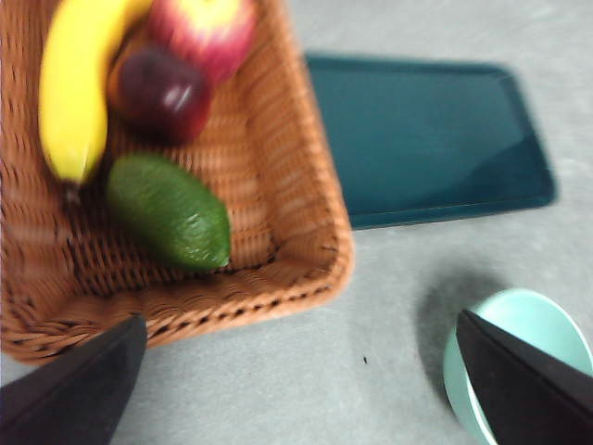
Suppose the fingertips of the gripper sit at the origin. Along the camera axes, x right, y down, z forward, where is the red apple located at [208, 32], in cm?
[-6.0, -14.9, 14.2]
